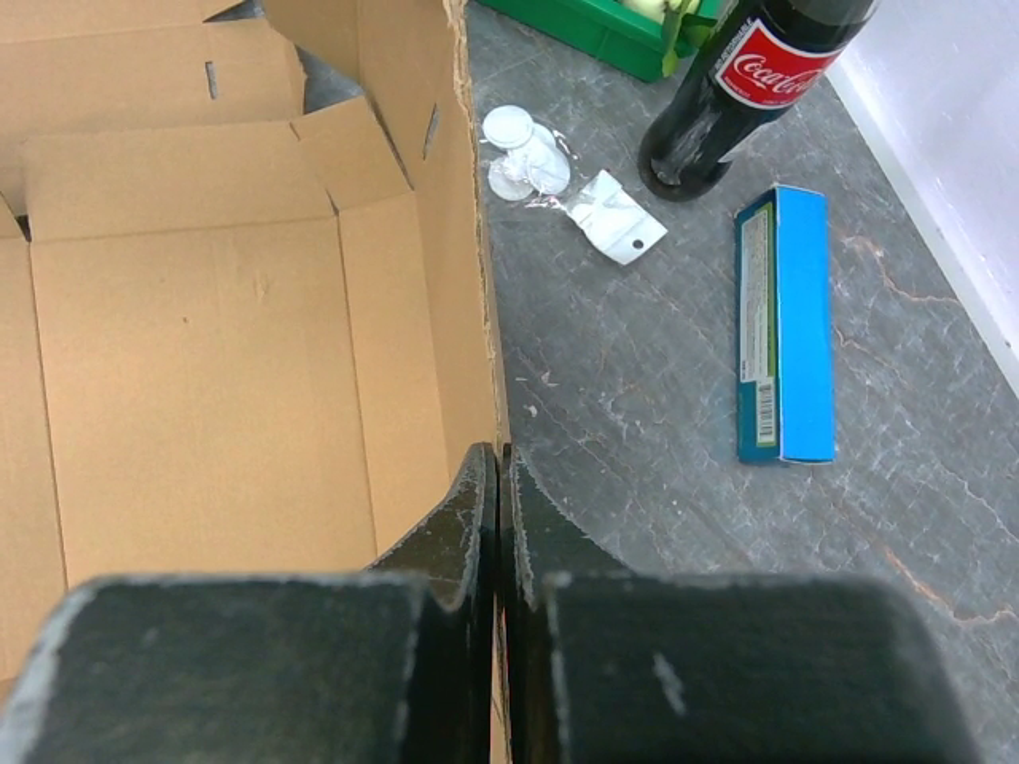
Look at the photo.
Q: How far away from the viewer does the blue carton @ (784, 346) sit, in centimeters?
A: 40.6 centimeters
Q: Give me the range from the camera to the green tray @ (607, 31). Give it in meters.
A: 0.438 meters
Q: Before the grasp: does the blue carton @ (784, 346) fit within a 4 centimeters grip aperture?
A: no
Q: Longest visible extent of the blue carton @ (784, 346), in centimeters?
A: 18.6 centimeters
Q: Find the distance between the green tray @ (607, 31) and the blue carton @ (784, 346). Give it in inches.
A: 10.0 inches
